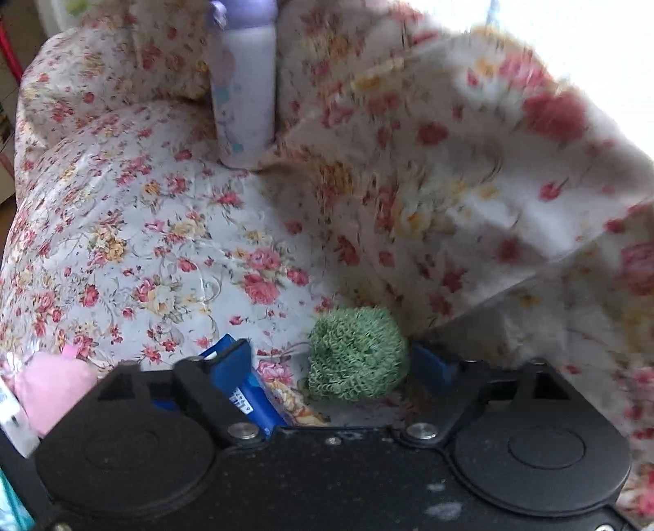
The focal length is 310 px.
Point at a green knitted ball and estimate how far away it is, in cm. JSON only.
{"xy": [355, 355], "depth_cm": 16.2}
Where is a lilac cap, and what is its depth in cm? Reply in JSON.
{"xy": [249, 14], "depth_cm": 17.7}
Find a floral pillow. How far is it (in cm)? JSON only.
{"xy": [469, 163], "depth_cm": 12.8}
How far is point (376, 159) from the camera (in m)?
0.177
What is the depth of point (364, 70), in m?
0.172
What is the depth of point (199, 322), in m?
0.222
